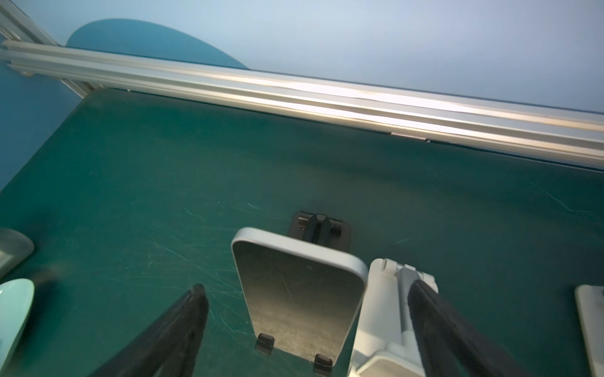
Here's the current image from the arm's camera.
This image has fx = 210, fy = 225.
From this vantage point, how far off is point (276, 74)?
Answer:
0.249 m.
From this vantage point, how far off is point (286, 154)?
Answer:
0.303 m.
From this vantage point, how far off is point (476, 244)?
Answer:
0.231 m.
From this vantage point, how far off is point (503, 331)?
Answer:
0.198 m.
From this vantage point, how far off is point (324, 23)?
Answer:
0.212 m.
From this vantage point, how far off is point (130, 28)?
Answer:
0.282 m.
